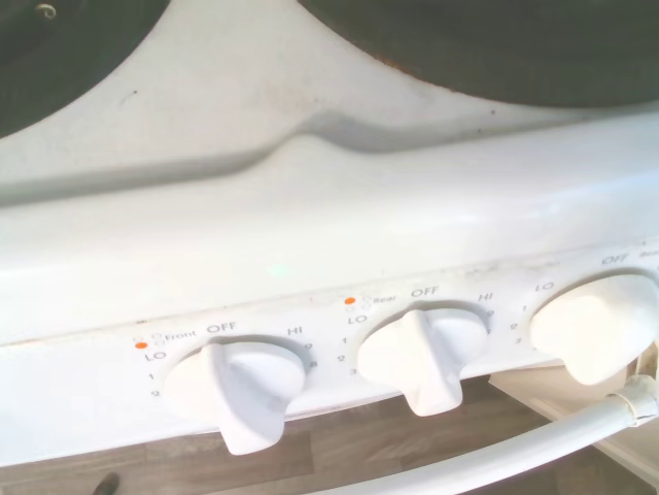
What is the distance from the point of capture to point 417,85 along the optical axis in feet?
0.661

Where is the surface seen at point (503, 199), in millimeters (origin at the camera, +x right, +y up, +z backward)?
(50, 16, -188)

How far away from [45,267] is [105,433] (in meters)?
0.099

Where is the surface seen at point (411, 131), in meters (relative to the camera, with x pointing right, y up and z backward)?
(0.024, 0.038, -0.198)

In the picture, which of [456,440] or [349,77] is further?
[456,440]

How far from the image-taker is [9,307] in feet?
0.573

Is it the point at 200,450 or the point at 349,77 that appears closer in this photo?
the point at 349,77

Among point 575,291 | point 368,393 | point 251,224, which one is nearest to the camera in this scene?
point 251,224

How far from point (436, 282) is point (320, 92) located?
0.073m

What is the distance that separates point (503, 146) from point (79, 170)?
0.128 m

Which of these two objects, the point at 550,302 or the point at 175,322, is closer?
the point at 175,322

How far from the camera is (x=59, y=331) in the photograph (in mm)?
186

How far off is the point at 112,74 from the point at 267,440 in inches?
5.19

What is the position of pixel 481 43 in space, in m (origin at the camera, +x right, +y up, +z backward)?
(0.046, 0.066, -0.199)

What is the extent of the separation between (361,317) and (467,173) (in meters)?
0.063

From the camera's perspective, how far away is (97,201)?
0.174 m

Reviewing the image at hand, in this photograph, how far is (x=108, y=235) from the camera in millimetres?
171

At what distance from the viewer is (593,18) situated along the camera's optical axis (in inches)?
8.13

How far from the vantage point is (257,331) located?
208mm

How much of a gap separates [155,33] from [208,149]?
0.041 metres

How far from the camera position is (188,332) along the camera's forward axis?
0.658ft

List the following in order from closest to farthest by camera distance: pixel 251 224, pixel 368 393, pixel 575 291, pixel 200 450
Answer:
pixel 251 224 < pixel 575 291 < pixel 368 393 < pixel 200 450

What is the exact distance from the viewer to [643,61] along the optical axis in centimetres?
20.4
